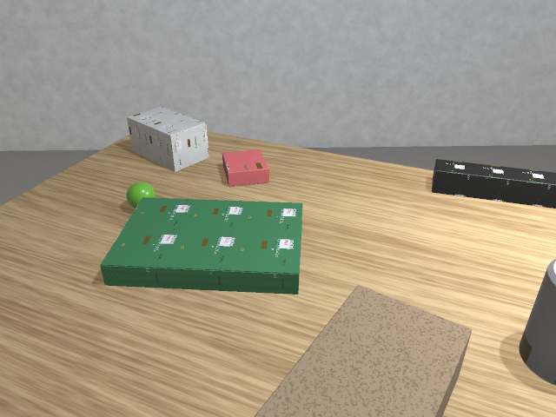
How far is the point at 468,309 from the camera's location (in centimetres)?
55.0

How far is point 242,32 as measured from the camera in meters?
2.669

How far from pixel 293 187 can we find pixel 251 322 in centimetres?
31.8

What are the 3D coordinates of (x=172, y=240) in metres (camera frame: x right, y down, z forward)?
(-0.135, 0.041, 0.615)

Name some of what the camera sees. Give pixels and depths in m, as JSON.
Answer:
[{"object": "ball", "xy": [139, 193], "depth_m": 0.712}, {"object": "book", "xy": [208, 246], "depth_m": 0.604}, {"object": "box", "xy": [168, 138], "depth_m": 0.819}]

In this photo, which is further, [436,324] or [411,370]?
[436,324]

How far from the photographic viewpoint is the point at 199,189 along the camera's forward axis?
79.4 centimetres

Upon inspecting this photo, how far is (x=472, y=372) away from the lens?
0.475m

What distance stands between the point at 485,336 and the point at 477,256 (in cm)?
14.8

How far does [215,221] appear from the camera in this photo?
0.654 meters

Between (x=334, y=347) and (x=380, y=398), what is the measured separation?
6.0 centimetres

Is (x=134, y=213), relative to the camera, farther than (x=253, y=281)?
Yes

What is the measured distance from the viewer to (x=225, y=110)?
114.24 inches

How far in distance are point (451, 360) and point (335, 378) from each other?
10.1 cm

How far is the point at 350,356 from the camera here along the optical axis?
0.408m

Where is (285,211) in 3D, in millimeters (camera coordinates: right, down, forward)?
(10, 4, 675)

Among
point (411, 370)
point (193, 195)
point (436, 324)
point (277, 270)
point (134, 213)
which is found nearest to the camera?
point (411, 370)

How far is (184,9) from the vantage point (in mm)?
2602
